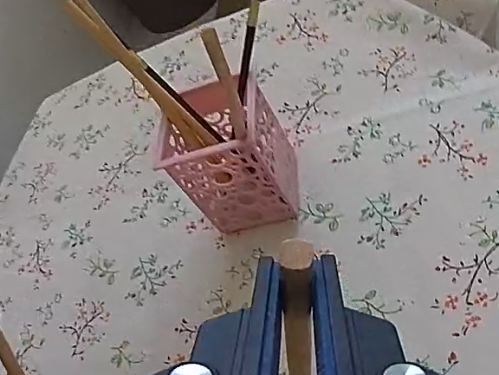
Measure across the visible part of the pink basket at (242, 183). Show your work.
True size ≈ 12.0 cm
Edges: (206, 81), (240, 229)
Size in the image = √((240 − 206)² + (229 − 81)²) = 152 px
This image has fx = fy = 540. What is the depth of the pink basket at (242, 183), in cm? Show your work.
Depth = focal length × true size ÷ size in the image = 540 × 12.0 ÷ 152 = 42.6 cm
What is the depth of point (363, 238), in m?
0.39
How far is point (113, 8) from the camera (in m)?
1.18
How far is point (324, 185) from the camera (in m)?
0.43
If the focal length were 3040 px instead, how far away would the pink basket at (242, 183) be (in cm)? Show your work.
Depth = focal length × true size ÷ size in the image = 3040 × 12.0 ÷ 152 = 240.0 cm
